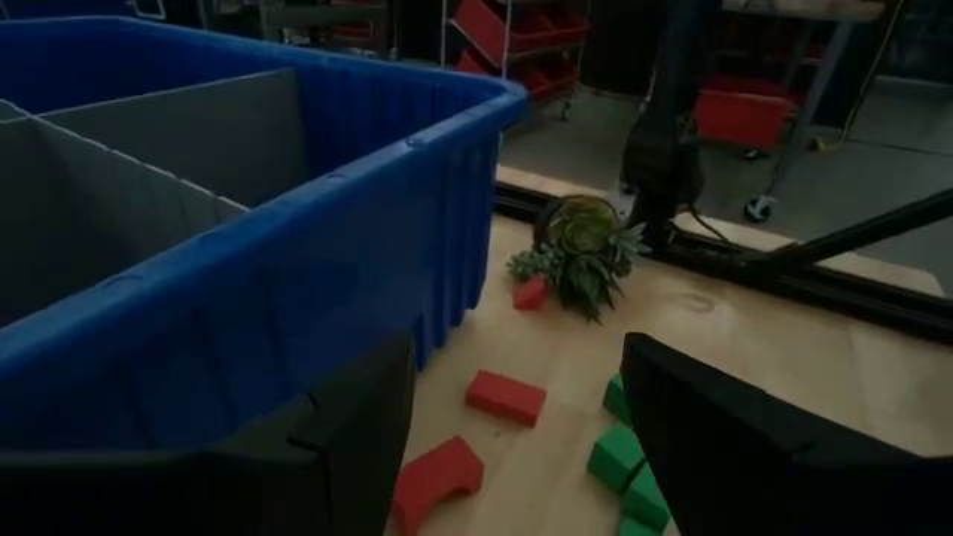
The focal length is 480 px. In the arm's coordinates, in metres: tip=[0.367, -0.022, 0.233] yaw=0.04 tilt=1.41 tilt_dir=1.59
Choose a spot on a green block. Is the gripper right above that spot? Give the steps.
Green block: at (617, 456)
Going straight down, the gripper lands: below the image
Offset right in the image ≈ 0.108 m
Offset up in the image ≈ 0.140 m
Image right, in the arm's axes = (cos(yaw), sin(yaw)) = (cos(0.04), sin(0.04)) = (0.999, 0.040)
Image up, in the arm's axes = (-sin(yaw), cos(yaw)) = (-0.040, 0.999)
Move = offset right * image right + offset up * image up = 0.108 * (0.999, 0.040) + 0.140 * (-0.040, 0.999) = (0.102, 0.144) m
Target = tip + move = (0.367, -0.022) + (0.102, 0.144) = (0.469, 0.122) m
Length of the move = sqrt(0.102^2 + 0.144^2) = 0.176 m
Lined up (within 0.02 m)? 0.176 >= 0.02, so no
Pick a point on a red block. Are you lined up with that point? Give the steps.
Red block: at (511, 399)
Going straight down, the gripper lands: below the image
Offset right in the image ≈ 0.039 m
Offset up in the image ≈ 0.199 m
Image right, in the arm's axes = (cos(yaw), sin(yaw)) = (cos(0.04), sin(0.04)) = (0.999, 0.040)
Image up, in the arm's axes = (-sin(yaw), cos(yaw)) = (-0.040, 0.999)
Move = offset right * image right + offset up * image up = 0.039 * (0.999, 0.040) + 0.199 * (-0.040, 0.999) = (0.031, 0.200) m
Target = tip + move = (0.367, -0.022) + (0.031, 0.200) = (0.398, 0.178) m
Length of the move = sqrt(0.031^2 + 0.200^2) = 0.202 m
Lined up (within 0.02 m)? 0.202 >= 0.02, so no
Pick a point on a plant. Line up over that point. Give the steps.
Plant: at (584, 252)
Going straight down, the gripper lands: below the image
Offset right in the image ≈ 0.120 m
Offset up in the image ≈ 0.376 m
Image right, in the arm's axes = (cos(yaw), sin(yaw)) = (cos(0.04), sin(0.04)) = (0.999, 0.040)
Image up, in the arm's axes = (-sin(yaw), cos(yaw)) = (-0.040, 0.999)
Move = offset right * image right + offset up * image up = 0.120 * (0.999, 0.040) + 0.376 * (-0.040, 0.999) = (0.105, 0.380) m
Target = tip + move = (0.367, -0.022) + (0.105, 0.380) = (0.472, 0.358) m
Length of the move = sqrt(0.105^2 + 0.380^2) = 0.394 m
Already lined up (within 0.02 m)? 0.394 >= 0.02, so no
